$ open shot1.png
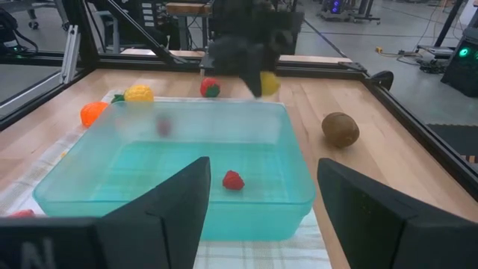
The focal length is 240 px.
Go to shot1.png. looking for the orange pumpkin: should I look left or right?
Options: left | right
left
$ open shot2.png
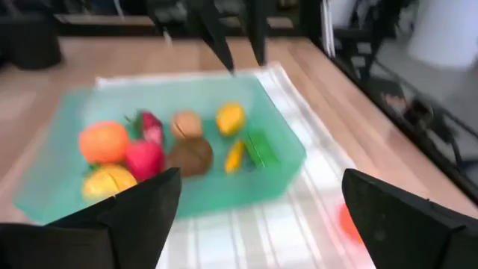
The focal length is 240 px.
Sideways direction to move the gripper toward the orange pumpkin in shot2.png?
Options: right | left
left
